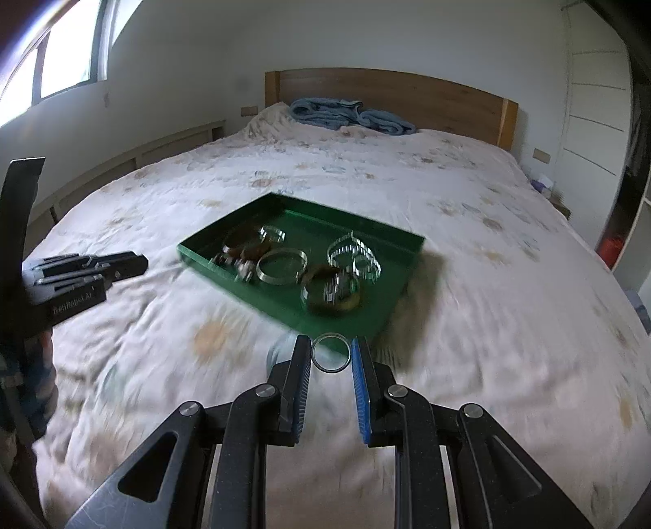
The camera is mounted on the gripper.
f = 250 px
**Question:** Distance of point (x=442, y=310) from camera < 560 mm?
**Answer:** yep

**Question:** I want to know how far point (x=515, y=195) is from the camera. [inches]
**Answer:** It's about 27.6 in away.

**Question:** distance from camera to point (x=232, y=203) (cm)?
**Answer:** I'd estimate 48.5 cm.

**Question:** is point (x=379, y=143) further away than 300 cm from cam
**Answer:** nope

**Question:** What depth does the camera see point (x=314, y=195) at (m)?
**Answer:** Around 0.524 m.

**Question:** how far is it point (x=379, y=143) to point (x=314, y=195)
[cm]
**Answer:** 81.2 cm or so.

